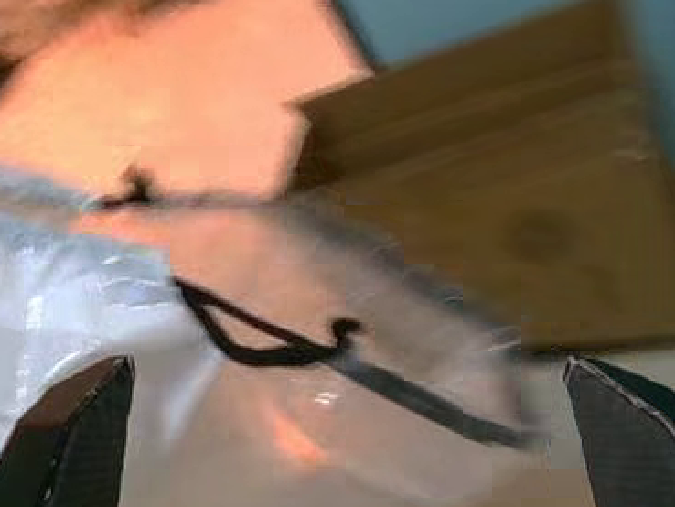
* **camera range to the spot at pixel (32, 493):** 7.5 centimetres.
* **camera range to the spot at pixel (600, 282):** 89.6 centimetres.
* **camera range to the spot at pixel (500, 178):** 85.9 centimetres.
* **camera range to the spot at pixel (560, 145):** 86.5 centimetres.
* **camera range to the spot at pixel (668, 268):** 87.1 centimetres.
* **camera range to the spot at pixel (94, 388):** 9.5 centimetres.
